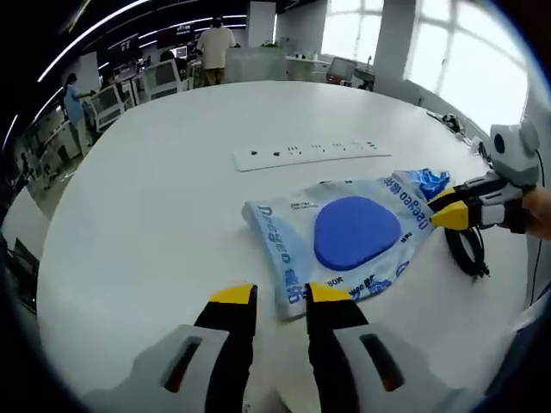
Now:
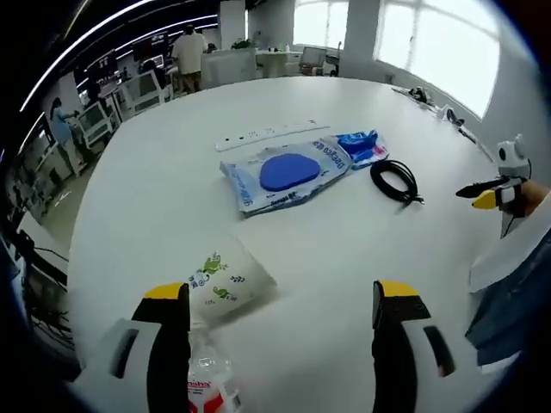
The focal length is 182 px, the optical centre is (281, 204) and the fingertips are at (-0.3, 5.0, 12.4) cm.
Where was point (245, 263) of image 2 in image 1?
out of view
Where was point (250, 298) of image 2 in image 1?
out of view
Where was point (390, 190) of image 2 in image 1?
[466, 261]
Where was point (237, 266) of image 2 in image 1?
out of view
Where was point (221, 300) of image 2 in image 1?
out of view
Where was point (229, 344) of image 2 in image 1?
out of view
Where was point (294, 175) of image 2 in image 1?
[370, 240]
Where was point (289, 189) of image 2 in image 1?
[363, 268]
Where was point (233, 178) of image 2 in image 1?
[270, 242]
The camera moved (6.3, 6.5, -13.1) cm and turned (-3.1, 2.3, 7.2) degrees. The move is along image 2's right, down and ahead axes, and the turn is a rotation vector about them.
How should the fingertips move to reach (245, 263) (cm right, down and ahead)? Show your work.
Match in image 1: out of view, so can't triangulate
Depth by eye ≈ 15.5 cm
Right of the camera ≈ -3.3 cm
Down from the camera ≈ 5.3 cm
From the fingertips = (right, down, depth) - fingertips = (-3.3, 5.3, 15.5) - (-0.3, 5.0, 12.4) = (-3.0, 0.3, 3.1) cm
Between the fingers? no
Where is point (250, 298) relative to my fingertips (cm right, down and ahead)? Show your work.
Match in image 1: out of view, so can't triangulate
Depth by eye ≈ 16.1 cm
Right of the camera ≈ -3.1 cm
Down from the camera ≈ 9.4 cm
From the fingertips = (right, down, depth) - fingertips = (-3.1, 9.4, 16.1) - (-0.3, 5.0, 12.4) = (-2.8, 4.4, 3.7) cm
Between the fingers? no
